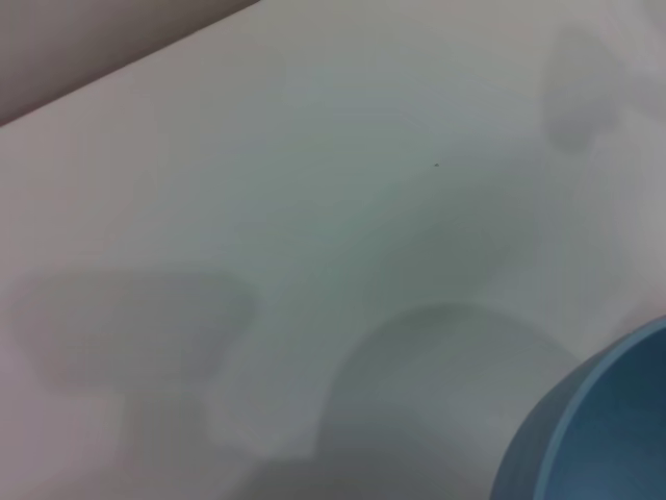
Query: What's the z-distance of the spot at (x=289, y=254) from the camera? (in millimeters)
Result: 303 mm
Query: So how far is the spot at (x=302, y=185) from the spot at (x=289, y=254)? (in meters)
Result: 0.039 m
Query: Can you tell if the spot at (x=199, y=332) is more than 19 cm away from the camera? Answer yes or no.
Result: yes
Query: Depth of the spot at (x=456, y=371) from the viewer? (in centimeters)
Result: 29.1 cm
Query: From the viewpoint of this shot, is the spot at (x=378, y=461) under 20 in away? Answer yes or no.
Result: yes
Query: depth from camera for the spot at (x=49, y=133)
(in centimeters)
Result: 31.5 cm
